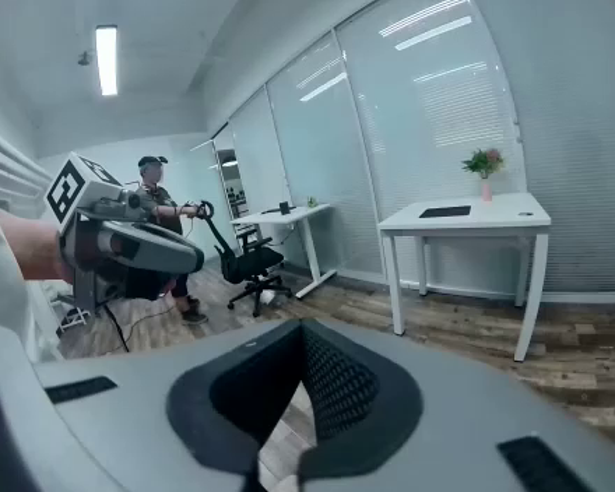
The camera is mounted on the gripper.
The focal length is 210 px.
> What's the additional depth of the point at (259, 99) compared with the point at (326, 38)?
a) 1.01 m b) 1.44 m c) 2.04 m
a)
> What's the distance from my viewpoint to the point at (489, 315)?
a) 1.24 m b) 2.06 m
a)
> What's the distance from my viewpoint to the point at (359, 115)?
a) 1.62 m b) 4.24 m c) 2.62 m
a)
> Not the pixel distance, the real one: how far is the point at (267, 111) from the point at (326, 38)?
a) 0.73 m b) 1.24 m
b)
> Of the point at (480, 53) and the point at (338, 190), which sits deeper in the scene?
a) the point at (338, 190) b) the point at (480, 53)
a)
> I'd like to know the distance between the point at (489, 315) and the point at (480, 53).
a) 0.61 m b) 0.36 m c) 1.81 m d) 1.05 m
c)
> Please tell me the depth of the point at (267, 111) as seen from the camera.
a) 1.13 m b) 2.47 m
b)
